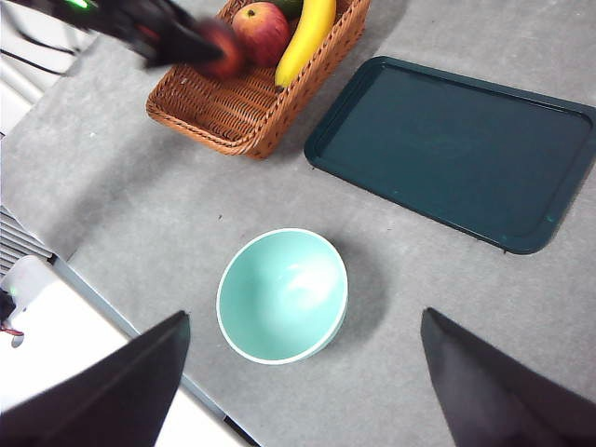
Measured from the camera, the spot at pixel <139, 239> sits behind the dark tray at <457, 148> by 9.1 cm.
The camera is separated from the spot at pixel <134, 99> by 63.5 cm.
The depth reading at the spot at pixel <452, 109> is 43.9 cm.
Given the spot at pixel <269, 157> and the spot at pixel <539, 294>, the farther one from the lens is the spot at pixel <269, 157>.
